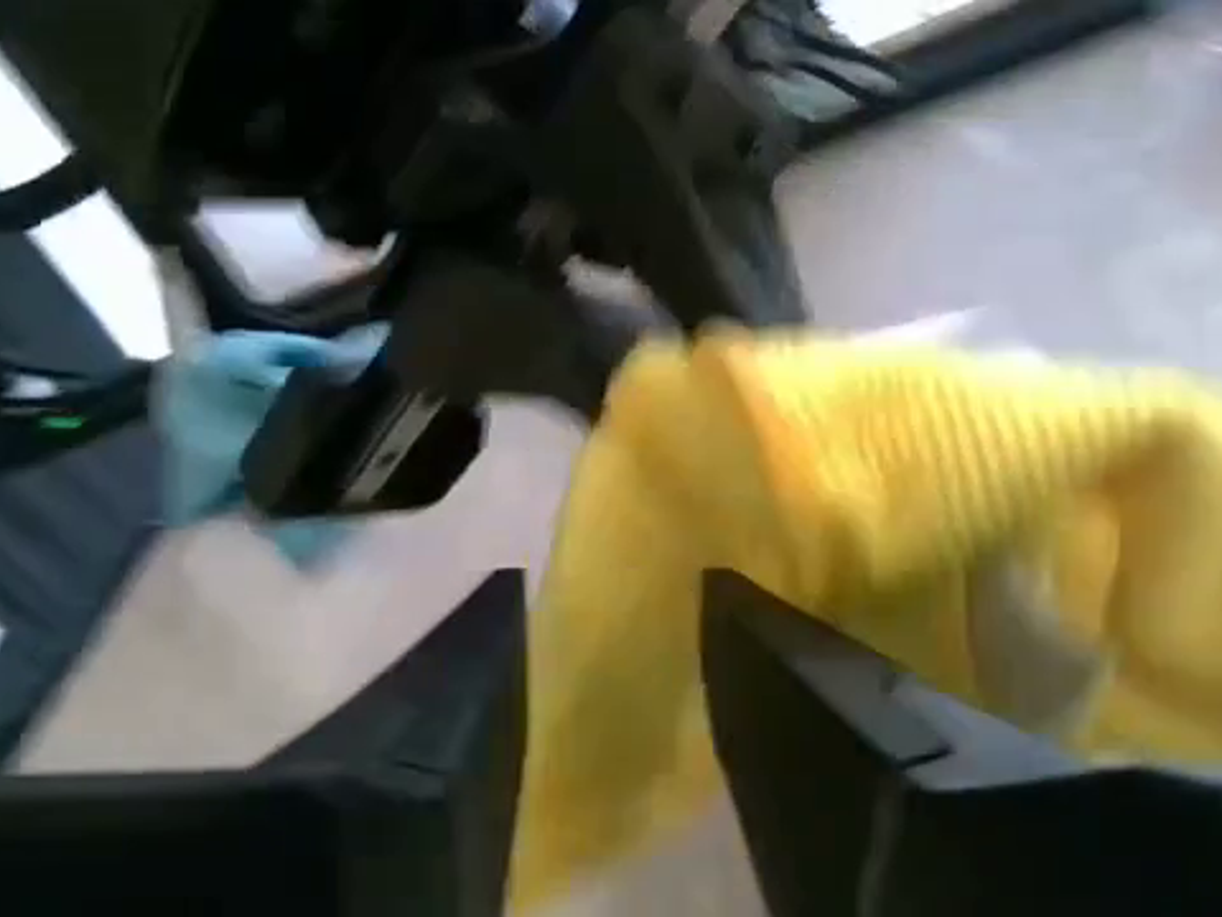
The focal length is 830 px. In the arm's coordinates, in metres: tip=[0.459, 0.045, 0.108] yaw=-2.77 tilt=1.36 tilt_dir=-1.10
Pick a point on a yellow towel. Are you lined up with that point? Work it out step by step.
Yellow towel: pixel (1108, 584)
Spot straight below the gripper: (629, 611)
Offset right in the image ≈ 0.061 m
Offset up in the image ≈ 0.005 m
Image right, in the arm's axes = (cos(yaw), sin(yaw)) = (cos(-2.77), sin(-2.77)) = (-0.932, -0.363)
Image up, in the arm's axes = (-sin(yaw), cos(yaw)) = (0.363, -0.932)
Move = offset right · image right + offset up · image up = 0.061 · (-0.932, -0.363) + 0.005 · (0.363, -0.932) = (-0.055, -0.027) m
Goal = tip + move = (0.459, 0.045) + (-0.055, -0.027) = (0.404, 0.018) m
Length of the move = √((-0.055)² + (-0.027)²) = 0.061 m
Lined up (within 0.02 m)? 0.061 ≥ 0.02, so no
